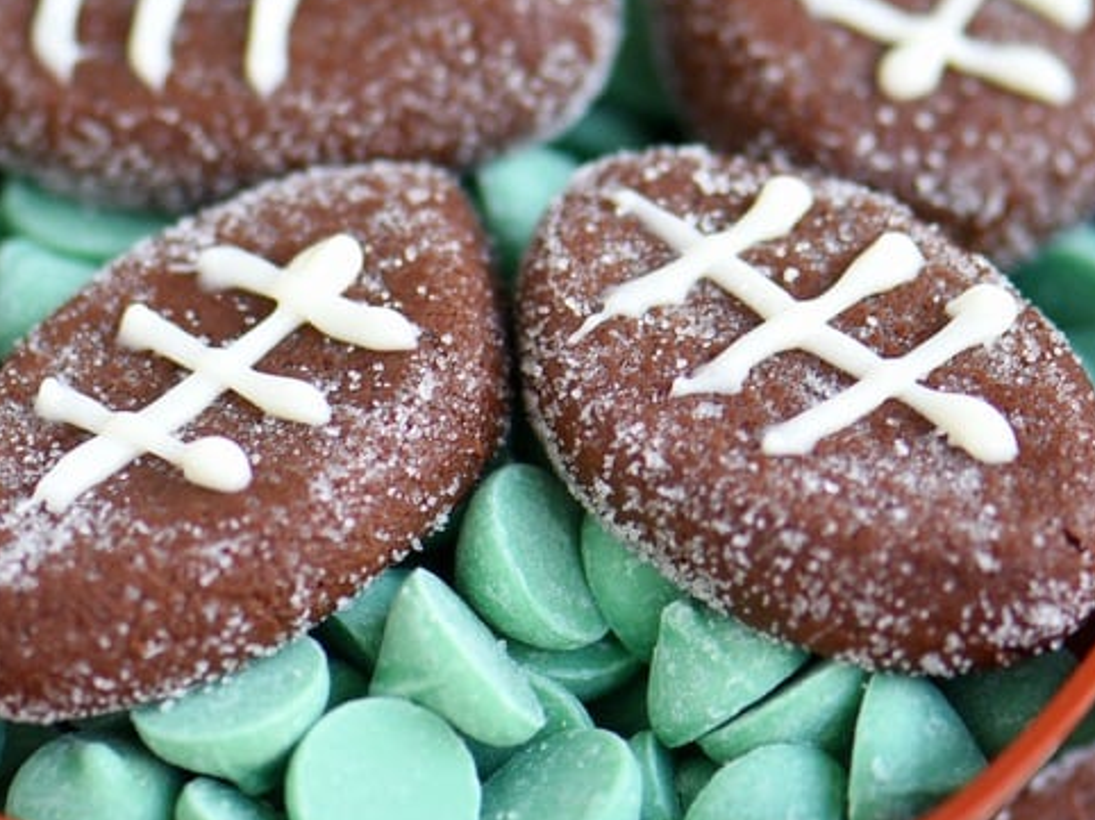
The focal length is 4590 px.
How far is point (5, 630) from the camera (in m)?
0.258
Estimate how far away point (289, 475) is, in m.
0.261
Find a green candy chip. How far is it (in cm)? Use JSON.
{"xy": [244, 716], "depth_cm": 26.1}
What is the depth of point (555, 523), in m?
0.271
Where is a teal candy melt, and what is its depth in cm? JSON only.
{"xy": [380, 791], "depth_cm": 26.2}
